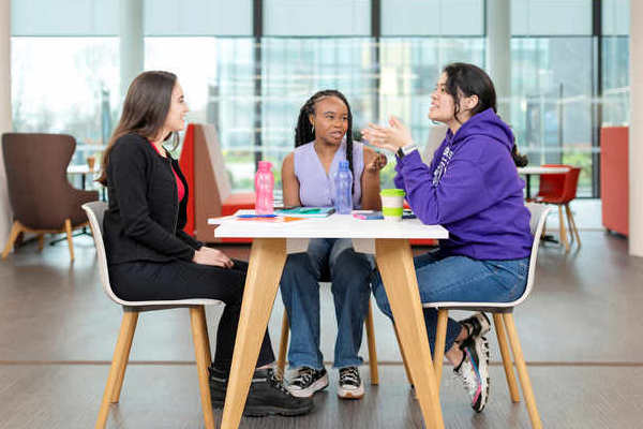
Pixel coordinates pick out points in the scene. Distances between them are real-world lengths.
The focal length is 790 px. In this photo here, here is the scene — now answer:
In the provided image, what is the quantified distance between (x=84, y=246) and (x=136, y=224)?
539cm

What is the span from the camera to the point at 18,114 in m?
10.3

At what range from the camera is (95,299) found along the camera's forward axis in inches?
193

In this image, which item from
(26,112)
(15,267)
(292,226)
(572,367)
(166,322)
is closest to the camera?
(292,226)

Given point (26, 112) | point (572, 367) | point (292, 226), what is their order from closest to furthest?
1. point (292, 226)
2. point (572, 367)
3. point (26, 112)

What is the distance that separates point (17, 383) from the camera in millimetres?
3154

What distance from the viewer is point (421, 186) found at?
8.60ft

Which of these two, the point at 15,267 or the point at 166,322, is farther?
the point at 15,267

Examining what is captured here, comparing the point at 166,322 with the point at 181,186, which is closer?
the point at 181,186

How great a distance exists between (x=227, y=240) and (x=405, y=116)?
3.93 m

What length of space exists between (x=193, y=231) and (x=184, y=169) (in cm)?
59

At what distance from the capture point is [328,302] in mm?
4863

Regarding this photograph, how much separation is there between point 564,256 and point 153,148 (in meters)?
4.89

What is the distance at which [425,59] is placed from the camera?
1051cm

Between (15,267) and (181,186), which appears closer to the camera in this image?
(181,186)

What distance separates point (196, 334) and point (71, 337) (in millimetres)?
1600

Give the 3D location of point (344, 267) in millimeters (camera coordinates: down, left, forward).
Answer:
(197, -86, 2930)

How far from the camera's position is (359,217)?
278 cm

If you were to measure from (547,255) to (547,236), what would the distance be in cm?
113

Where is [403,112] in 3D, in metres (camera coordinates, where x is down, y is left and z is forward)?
(-1.36, -1.09, 10.45)

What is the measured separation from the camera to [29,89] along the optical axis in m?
10.3

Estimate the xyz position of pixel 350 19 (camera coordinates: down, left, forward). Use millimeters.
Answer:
(-2575, -390, 10422)

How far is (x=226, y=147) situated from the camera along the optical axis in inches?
409
